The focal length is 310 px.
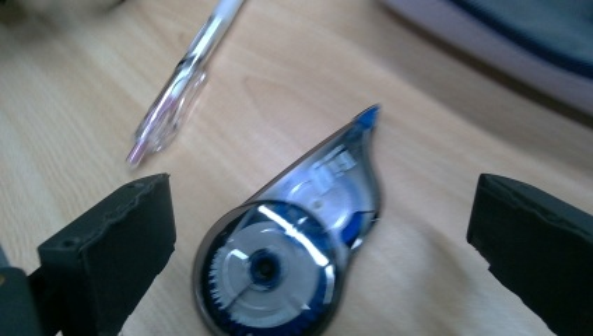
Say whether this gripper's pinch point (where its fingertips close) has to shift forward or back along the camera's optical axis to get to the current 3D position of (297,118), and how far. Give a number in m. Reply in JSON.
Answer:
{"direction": "forward", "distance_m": 0.030}

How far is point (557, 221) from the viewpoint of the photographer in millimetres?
63

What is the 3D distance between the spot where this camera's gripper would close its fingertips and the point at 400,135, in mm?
47

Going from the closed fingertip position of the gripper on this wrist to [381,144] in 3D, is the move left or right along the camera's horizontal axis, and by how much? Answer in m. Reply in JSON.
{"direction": "right", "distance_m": 0.028}

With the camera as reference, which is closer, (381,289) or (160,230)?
(160,230)

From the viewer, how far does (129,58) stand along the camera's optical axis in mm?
175

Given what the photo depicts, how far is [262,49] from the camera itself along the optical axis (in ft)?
0.55

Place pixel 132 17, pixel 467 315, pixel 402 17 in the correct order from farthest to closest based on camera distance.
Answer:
pixel 132 17, pixel 402 17, pixel 467 315

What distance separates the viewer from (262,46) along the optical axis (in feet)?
0.55

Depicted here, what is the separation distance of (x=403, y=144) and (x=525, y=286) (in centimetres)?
7.1

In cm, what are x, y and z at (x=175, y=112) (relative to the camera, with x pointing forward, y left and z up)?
(14.6, 5.8, 2.6)

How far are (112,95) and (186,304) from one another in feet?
0.39

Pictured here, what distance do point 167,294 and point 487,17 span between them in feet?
0.51

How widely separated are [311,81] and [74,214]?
123mm

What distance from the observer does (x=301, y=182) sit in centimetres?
11.0

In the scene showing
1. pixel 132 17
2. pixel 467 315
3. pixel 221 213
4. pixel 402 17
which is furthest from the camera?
pixel 132 17

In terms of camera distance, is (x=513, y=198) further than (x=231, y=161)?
No

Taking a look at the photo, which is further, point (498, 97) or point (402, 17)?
point (402, 17)

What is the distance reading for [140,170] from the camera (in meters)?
0.14

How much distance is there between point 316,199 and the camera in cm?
10.8

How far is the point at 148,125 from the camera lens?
138mm

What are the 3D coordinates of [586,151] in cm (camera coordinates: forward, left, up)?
(12.0, -11.5, 0.6)

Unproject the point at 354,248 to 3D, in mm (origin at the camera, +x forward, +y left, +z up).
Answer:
(106, -20, -28)

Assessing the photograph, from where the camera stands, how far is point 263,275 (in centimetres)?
9.5

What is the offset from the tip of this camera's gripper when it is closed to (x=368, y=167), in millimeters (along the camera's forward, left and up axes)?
(2, -19, 7)

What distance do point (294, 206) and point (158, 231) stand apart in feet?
0.14

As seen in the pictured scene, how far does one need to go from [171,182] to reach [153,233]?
6.0 centimetres
